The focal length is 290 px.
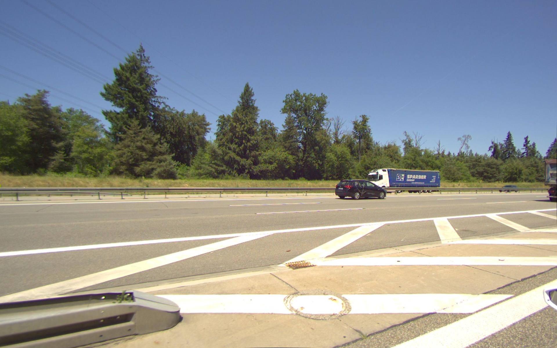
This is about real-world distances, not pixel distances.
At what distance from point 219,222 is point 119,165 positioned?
53360mm

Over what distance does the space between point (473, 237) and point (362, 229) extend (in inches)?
110

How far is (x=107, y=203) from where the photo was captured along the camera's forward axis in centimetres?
1429

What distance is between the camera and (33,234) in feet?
22.8

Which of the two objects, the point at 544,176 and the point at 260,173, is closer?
the point at 544,176

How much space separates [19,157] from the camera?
158 ft

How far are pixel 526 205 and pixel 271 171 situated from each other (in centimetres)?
5660

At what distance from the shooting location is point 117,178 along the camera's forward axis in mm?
45827

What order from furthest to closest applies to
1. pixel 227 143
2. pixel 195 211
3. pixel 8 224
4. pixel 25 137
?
1. pixel 227 143
2. pixel 25 137
3. pixel 195 211
4. pixel 8 224

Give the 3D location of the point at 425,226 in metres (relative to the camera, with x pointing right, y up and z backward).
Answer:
(4.55, -1.53, -9.00)

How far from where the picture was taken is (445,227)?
890 cm

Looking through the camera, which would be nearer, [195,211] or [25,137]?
[195,211]

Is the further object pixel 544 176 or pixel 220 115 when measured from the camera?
pixel 220 115

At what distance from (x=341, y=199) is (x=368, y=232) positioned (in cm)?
1166

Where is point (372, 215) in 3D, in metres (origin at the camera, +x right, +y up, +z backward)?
(3.71, -1.51, -11.50)

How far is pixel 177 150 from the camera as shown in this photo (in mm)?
73202

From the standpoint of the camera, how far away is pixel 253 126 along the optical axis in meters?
71.5

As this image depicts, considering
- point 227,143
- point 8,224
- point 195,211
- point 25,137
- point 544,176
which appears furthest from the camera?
point 227,143

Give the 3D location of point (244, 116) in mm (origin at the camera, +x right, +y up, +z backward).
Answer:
(-8911, 14176, -70359)

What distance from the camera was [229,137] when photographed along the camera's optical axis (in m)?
71.1

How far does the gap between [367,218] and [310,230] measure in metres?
3.45

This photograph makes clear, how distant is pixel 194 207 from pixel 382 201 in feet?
37.6

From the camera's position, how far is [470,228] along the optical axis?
8.91 meters
